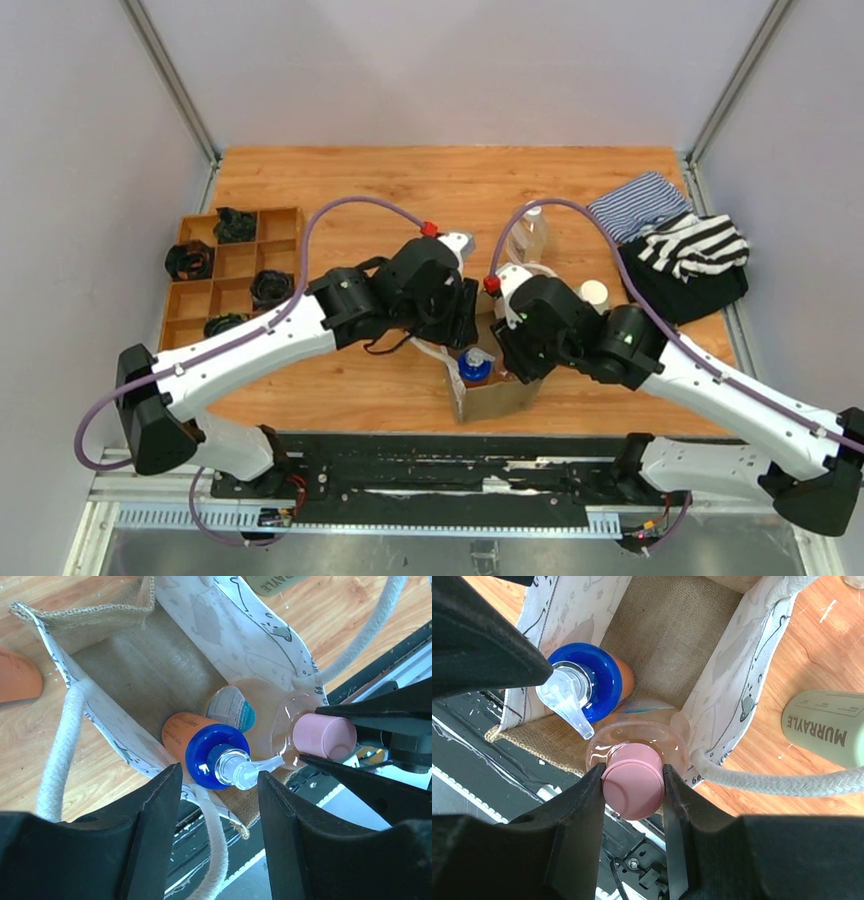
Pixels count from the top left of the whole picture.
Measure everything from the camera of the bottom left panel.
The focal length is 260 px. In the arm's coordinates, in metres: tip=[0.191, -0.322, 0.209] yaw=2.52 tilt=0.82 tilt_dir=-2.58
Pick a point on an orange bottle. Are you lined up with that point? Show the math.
Orange bottle: pixel (216, 757)
Going straight down, the gripper lands at: (188, 752)
Error right in the picture ≈ 0.016 m
Error up in the picture ≈ 0.000 m
Picture right, in the arm's axes = (cos(yaw), sin(yaw)) = (cos(2.52), sin(2.52)) = (-0.813, 0.582)
Picture up, in the arm's axes = (-sin(yaw), cos(yaw)) = (-0.582, -0.813)
Move = error right × picture right + error up × picture up = 0.016 × (-0.813, 0.582) + 0.000 × (-0.582, -0.813) = (-0.013, 0.009) m
Goal = tip + move = (0.191, -0.322) + (-0.013, 0.009) = (0.178, -0.313) m
Length of the move = √((-0.013)² + 0.009²) = 0.016 m
Lined up (within 0.02 m)? 0.016 < 0.02, so yes
